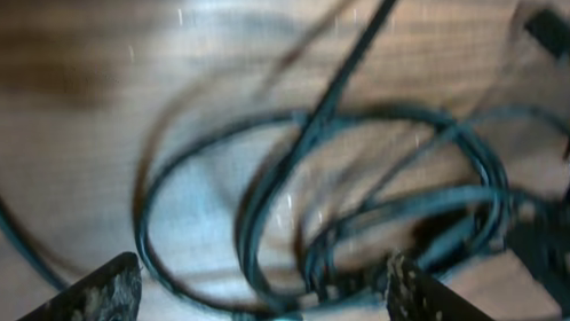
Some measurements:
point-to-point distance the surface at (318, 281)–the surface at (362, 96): 9.4 cm.
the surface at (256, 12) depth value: 12.0 cm.
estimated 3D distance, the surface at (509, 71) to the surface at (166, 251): 17.1 cm.
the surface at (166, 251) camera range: 15.3 cm.
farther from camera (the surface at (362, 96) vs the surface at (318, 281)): The surface at (318, 281).
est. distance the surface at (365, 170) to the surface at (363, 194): 1.3 cm.
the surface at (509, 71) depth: 17.1 cm.
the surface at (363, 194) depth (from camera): 17.6 cm.
